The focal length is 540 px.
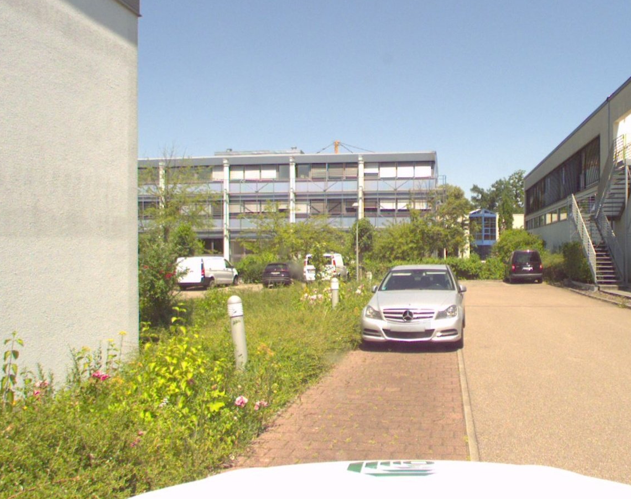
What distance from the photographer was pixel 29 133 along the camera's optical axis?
8.65 metres

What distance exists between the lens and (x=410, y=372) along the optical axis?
7272mm

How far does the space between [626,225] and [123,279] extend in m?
18.9

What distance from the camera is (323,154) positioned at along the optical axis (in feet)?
162

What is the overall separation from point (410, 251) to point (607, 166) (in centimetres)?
1396

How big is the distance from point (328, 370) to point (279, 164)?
1627 inches

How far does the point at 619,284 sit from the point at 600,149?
9051mm

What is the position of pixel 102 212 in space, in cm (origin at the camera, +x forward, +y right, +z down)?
(1016, -370, -64)

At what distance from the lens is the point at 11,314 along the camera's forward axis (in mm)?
8332

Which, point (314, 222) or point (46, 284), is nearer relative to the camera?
point (46, 284)

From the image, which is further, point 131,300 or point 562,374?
point 131,300

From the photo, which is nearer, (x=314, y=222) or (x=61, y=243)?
(x=61, y=243)

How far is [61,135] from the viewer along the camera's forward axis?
9.28 m

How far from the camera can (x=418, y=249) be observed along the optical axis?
113 ft

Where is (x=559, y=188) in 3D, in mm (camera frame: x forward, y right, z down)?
(38657, 18663, -4561)

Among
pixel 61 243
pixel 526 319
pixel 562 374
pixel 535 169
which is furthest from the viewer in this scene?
pixel 535 169

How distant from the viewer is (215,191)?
49257mm

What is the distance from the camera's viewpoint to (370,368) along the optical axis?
7651 millimetres

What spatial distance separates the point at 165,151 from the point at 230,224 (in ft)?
29.3

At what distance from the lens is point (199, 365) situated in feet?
14.9

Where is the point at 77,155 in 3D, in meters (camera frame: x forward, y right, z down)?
(9.58, -3.88, -1.55)

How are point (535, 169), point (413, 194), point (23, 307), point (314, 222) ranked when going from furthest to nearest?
1. point (535, 169)
2. point (413, 194)
3. point (314, 222)
4. point (23, 307)

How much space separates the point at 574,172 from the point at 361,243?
50.3ft
